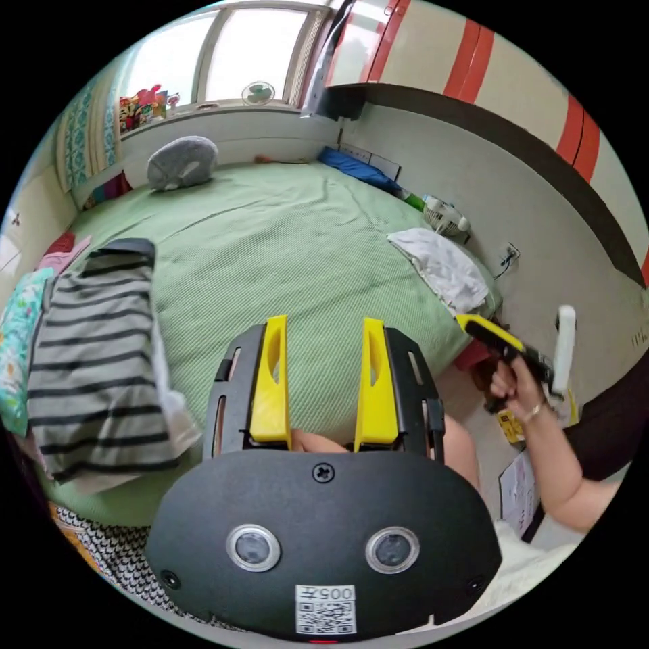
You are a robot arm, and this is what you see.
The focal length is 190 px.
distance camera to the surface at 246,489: 41mm.
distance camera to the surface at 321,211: 695mm.
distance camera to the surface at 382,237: 656mm.
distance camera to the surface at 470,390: 1045mm.
